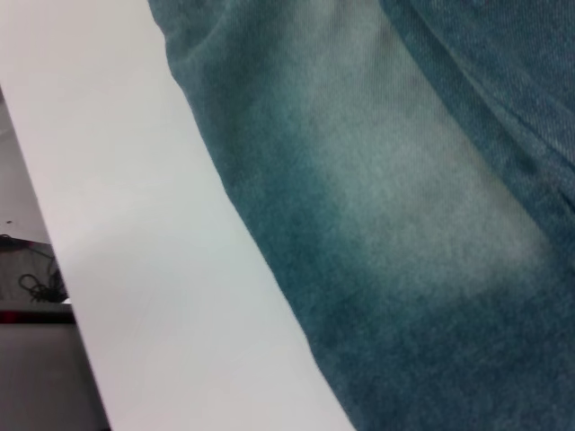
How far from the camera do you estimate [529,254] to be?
0.20m

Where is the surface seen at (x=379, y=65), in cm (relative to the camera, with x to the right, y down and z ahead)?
(3.7, -6.4, 23.2)

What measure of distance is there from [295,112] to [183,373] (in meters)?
0.13

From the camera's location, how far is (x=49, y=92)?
12.11 inches

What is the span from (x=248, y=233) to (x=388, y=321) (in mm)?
74

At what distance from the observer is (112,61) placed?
294mm

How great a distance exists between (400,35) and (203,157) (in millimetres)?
105

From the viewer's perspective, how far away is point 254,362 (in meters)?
0.23

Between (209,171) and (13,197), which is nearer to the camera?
(209,171)

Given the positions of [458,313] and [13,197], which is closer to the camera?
[458,313]

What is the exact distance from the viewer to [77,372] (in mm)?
608

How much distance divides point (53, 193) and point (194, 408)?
0.455ft

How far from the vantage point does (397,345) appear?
0.686 feet

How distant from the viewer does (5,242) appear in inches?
47.72

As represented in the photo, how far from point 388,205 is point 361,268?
0.091 ft

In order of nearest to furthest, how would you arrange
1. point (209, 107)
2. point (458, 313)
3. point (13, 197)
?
point (458, 313) < point (209, 107) < point (13, 197)

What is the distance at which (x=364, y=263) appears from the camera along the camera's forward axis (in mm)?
219

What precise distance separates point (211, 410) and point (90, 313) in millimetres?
81

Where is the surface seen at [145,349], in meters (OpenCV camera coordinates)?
(-0.069, 0.062, 0.255)

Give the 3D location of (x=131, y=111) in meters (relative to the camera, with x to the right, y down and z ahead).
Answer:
(-0.084, -0.054, 0.284)

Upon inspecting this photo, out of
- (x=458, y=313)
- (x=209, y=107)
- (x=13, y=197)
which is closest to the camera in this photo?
(x=458, y=313)

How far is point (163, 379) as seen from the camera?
0.25 metres
